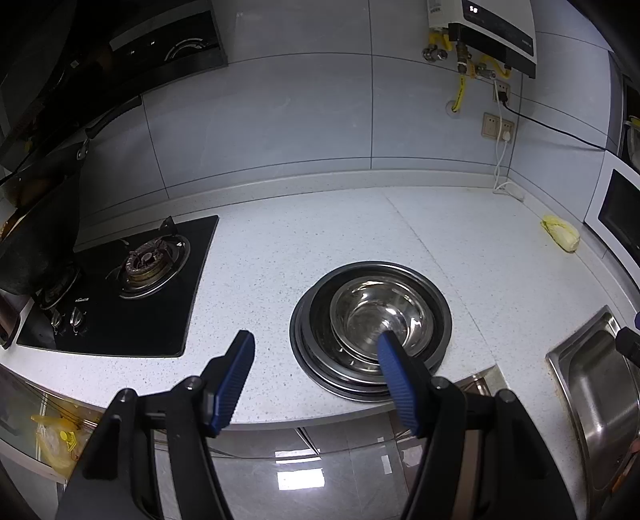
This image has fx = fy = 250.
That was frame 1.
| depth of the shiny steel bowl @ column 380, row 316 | 33 cm |
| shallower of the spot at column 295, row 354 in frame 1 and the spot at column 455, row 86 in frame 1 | the spot at column 295, row 354 in frame 1 |
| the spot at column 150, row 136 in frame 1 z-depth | 47 cm |
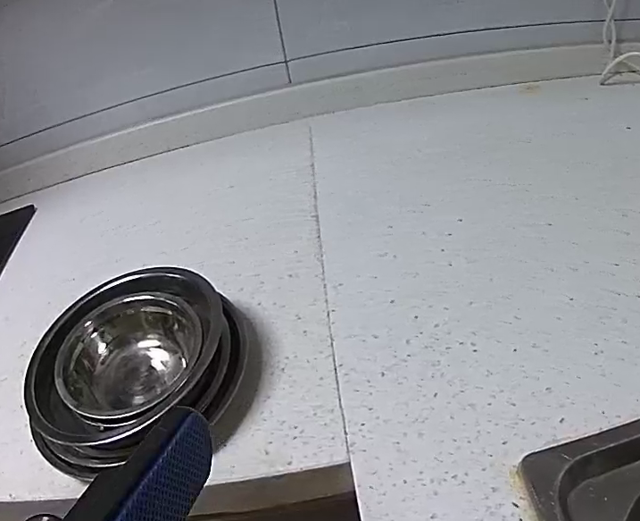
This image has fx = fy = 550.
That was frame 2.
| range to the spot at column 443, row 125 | 69 cm |
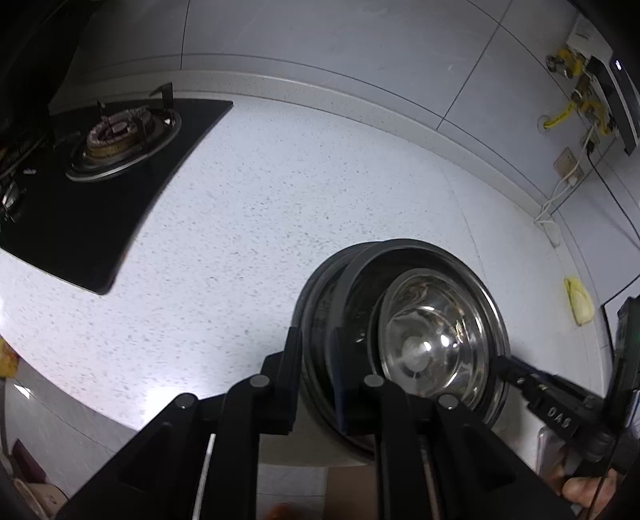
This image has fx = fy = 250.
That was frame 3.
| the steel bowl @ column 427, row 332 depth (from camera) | 20 cm |
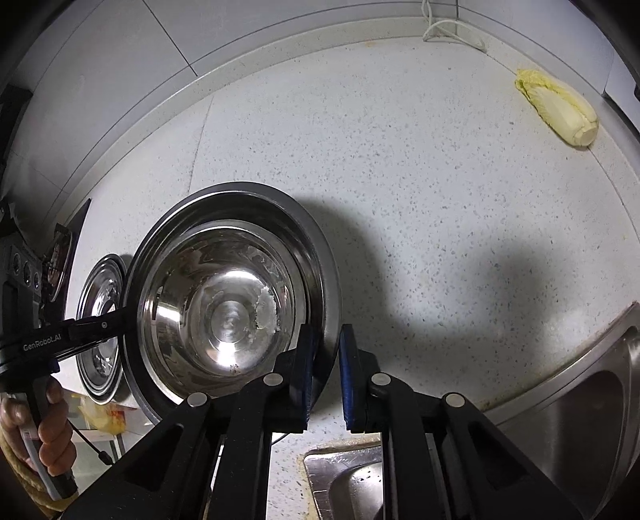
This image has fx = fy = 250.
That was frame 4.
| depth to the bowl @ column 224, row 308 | 17 cm |
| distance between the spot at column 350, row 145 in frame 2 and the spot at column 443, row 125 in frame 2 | 13 cm |
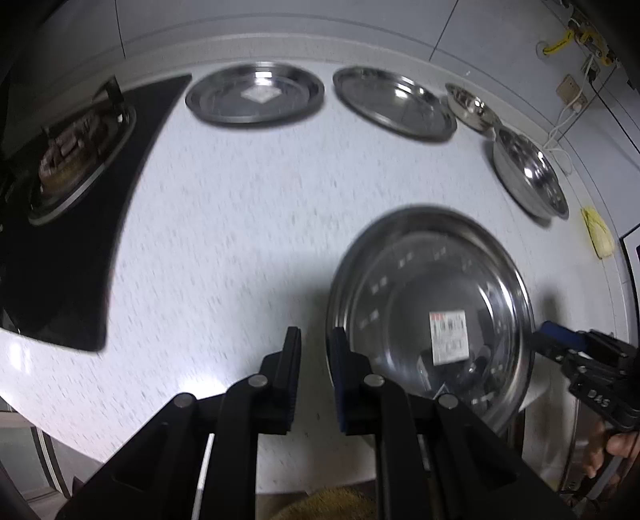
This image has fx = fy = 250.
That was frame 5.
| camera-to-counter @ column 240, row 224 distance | 18 cm |
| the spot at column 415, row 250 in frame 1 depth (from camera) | 45 cm |
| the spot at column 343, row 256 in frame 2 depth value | 52 cm |
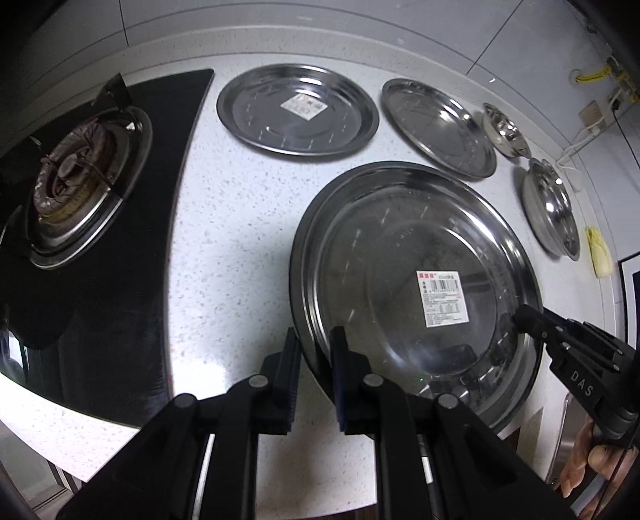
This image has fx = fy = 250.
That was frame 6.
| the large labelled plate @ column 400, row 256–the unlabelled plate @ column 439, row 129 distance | 25 cm |
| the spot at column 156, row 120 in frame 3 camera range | 27 cm |
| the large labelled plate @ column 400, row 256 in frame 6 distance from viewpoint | 16 cm |
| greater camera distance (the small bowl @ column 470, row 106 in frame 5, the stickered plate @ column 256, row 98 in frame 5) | the small bowl |
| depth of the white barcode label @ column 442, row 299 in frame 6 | 15 cm |
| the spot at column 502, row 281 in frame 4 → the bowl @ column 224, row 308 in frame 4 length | 21 cm |
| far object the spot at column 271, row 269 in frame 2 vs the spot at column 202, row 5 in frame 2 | the spot at column 202, row 5 in frame 2 |
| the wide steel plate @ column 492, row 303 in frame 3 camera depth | 19 cm |
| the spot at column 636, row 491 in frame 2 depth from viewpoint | 28 cm |
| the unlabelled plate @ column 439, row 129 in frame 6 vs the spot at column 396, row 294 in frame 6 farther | the unlabelled plate @ column 439, row 129 in frame 6 |
